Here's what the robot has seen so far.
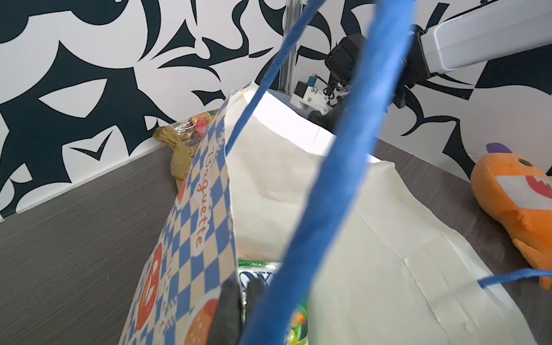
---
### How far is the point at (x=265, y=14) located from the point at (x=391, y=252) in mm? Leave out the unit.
659

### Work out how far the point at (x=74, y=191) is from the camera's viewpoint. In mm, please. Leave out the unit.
509

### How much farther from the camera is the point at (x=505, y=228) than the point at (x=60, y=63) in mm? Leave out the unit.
108

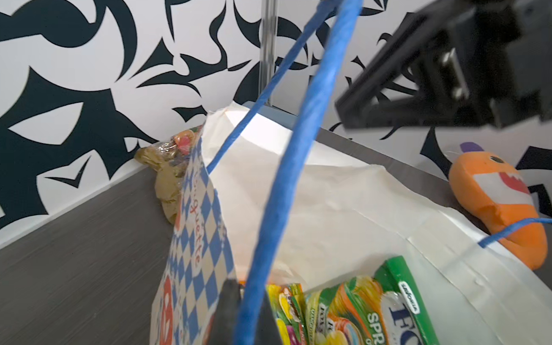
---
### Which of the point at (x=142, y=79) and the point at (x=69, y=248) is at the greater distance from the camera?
point at (x=142, y=79)

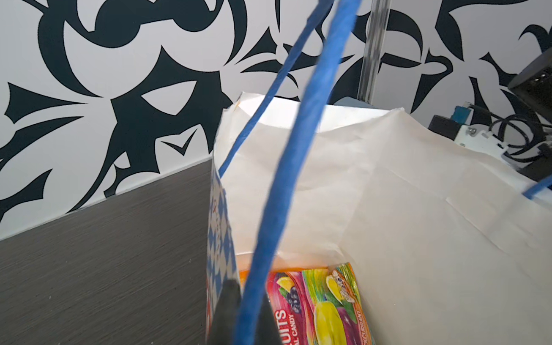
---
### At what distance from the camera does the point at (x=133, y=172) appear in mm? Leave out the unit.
583

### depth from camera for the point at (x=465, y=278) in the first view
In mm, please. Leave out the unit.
285

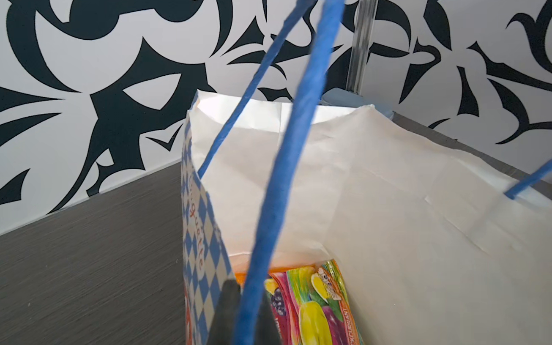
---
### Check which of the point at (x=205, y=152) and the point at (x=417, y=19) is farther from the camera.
point at (x=417, y=19)

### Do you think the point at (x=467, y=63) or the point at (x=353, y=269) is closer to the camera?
point at (x=353, y=269)

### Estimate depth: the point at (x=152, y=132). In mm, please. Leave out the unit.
569

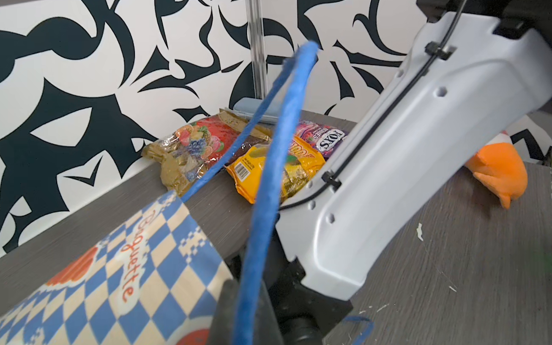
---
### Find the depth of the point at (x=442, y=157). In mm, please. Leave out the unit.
181

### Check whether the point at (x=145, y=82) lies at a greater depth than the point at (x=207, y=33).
Nope.

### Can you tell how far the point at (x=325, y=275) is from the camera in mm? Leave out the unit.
198

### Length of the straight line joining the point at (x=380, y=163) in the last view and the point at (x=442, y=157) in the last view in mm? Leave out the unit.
37

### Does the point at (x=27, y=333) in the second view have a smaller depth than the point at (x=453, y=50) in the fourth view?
Yep.

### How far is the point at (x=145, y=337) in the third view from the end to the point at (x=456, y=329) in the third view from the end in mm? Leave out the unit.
338

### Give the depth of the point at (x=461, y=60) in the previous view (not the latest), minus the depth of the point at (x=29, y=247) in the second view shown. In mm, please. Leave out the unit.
229

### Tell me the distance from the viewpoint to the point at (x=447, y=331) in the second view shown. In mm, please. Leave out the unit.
282

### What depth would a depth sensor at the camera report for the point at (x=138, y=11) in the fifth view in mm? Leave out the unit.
565

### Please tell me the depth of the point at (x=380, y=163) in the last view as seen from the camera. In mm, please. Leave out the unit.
177

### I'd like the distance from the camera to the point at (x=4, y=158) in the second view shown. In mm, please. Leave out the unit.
414

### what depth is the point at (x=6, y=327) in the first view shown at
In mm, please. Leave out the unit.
347

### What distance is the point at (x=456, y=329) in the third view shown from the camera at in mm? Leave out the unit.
259

